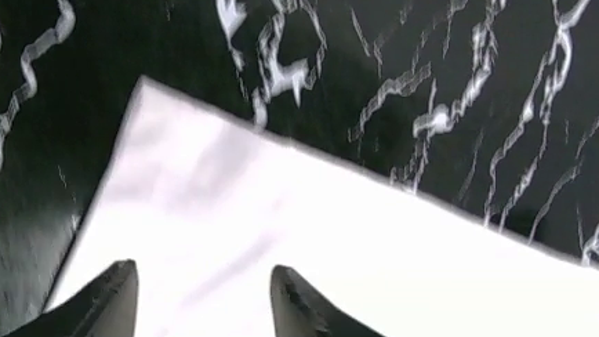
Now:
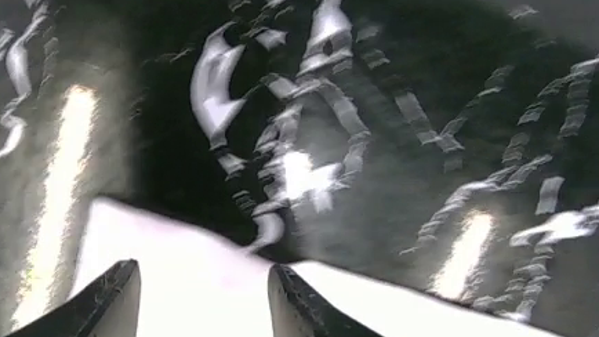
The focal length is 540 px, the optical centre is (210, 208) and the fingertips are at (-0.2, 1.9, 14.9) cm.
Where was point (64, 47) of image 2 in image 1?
out of view
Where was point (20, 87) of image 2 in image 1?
out of view
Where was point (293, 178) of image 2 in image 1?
[281, 75]
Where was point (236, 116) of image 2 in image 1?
[243, 23]
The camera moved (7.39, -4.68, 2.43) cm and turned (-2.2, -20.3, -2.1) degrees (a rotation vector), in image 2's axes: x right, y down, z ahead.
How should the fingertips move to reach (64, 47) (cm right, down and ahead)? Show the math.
In image 1: out of view, so can't triangulate
Depth ≈ 14.5 cm
Right of the camera = (x - centre x) * depth / focal length = (64 - 210) * 14.5 / 540 = -3.9 cm
Down from the camera = (y - centre y) * depth / focal length = (47 - 208) * 14.5 / 540 = -4.3 cm
Offset = (right, down, depth) - fingertips = (-3.9, -4.3, 14.5) - (-0.2, 1.9, 14.9) = (-3.7, -6.2, -0.4) cm
Is that point where the fingertips would close? no
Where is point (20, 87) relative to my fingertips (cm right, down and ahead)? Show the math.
In image 1: out of view, so can't triangulate
Depth ≈ 14.9 cm
Right of the camera = (x - centre x) * depth / focal length = (20 - 210) * 14.9 / 540 = -5.2 cm
Down from the camera = (y - centre y) * depth / focal length = (87 - 208) * 14.9 / 540 = -3.3 cm
Offset = (right, down, depth) - fingertips = (-5.2, -3.3, 14.9) - (-0.2, 1.9, 14.9) = (-5.0, -5.2, 0.0) cm
Is that point where the fingertips would close? no
